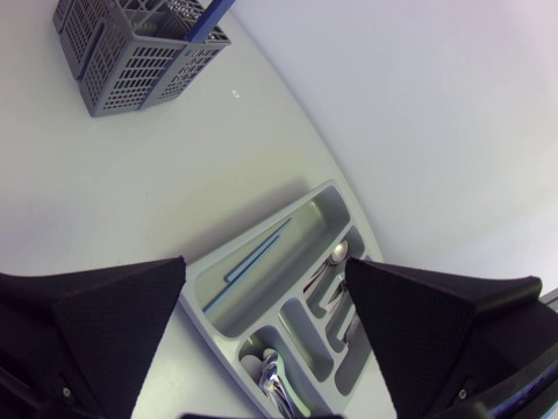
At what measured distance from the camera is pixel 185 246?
0.876 feet

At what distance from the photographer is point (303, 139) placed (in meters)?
0.60

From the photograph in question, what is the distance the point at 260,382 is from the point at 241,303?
0.313 feet

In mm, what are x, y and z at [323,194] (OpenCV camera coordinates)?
(83, -27, 486)

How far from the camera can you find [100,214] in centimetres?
20.4

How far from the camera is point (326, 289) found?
0.40m

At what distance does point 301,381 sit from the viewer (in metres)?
0.27

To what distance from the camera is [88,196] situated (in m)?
0.20

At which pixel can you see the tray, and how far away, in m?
(238, 296), 0.292 m

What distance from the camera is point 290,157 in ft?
1.69

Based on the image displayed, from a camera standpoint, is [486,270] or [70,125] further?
[486,270]

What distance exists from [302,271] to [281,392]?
158mm

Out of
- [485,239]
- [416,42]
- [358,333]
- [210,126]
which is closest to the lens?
[210,126]

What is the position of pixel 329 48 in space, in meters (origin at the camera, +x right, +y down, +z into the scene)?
(0.138, -0.421, 0.595)

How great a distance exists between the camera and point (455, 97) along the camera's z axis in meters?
0.51

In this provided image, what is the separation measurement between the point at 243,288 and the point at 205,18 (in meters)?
0.29

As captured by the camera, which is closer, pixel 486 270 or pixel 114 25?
pixel 114 25

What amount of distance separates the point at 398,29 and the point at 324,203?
0.48m
